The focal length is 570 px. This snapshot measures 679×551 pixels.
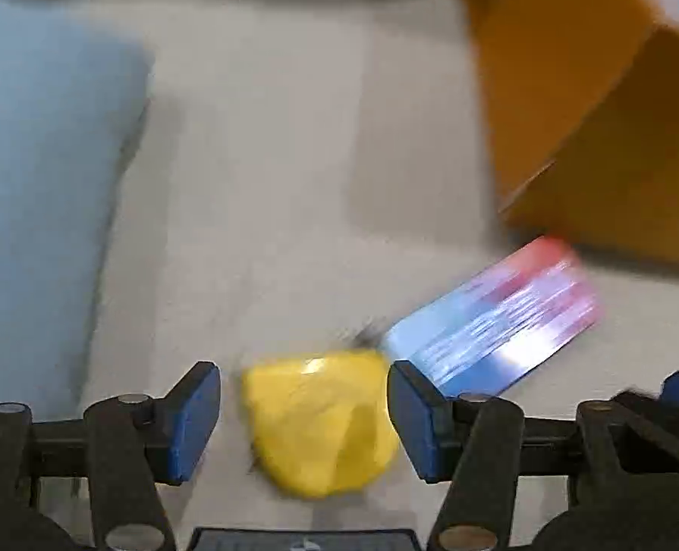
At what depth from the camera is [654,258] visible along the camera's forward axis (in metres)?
0.259

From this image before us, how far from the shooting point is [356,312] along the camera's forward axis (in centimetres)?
22.6

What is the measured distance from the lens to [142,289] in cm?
21.1

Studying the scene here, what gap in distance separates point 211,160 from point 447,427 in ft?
0.554

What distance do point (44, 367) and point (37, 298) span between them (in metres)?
0.021

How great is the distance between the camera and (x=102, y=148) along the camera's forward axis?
19.0 cm

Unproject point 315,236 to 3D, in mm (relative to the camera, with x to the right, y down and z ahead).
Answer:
(-10, -16, 233)

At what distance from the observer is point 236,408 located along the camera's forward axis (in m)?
0.203

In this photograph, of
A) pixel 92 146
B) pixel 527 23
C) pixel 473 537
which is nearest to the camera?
pixel 473 537

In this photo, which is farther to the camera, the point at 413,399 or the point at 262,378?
the point at 262,378

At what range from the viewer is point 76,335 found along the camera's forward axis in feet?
0.557

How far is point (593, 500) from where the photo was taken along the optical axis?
0.066 m

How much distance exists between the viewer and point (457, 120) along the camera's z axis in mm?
273

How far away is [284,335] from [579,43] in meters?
0.155

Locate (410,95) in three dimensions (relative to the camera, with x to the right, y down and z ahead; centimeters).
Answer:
(3.6, -8.9, 27.2)

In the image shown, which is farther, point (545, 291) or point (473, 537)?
point (545, 291)

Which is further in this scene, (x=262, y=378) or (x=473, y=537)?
(x=262, y=378)

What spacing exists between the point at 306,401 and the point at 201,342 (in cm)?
4.8

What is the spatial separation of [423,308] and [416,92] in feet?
0.387

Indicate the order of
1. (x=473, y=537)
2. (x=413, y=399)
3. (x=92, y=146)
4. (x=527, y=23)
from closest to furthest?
(x=473, y=537), (x=413, y=399), (x=92, y=146), (x=527, y=23)

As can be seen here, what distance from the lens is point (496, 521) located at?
0.067m

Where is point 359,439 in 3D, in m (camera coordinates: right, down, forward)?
(0.007, 0.055, 0.188)

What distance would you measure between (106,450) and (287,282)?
14.5cm
